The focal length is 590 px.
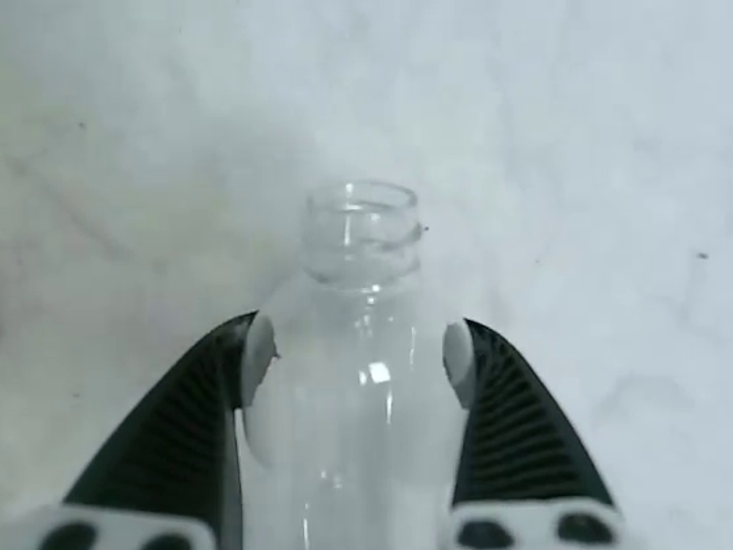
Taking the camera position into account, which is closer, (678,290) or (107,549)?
(107,549)

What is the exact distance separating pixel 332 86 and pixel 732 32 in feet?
0.274

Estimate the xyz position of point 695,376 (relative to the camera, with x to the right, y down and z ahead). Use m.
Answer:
(0.079, 0.025, 0.143)

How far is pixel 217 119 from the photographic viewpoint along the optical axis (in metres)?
0.129

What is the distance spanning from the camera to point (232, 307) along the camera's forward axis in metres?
0.141

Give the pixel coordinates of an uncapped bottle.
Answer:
(358, 238)

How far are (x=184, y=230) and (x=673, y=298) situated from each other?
0.114m

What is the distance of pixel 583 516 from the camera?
0.260 ft

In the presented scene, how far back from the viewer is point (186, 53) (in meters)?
0.126

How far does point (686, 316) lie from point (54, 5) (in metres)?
0.155

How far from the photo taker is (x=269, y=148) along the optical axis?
0.130m

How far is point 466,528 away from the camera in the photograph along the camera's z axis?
7.8 cm

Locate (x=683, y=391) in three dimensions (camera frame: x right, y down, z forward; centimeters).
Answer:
(7.7, 2.8, 14.4)

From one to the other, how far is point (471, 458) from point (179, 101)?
0.094 meters

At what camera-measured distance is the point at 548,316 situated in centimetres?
14.0

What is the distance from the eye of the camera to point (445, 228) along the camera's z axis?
0.134 meters

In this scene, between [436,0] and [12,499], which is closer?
[436,0]

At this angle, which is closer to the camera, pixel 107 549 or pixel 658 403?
pixel 107 549
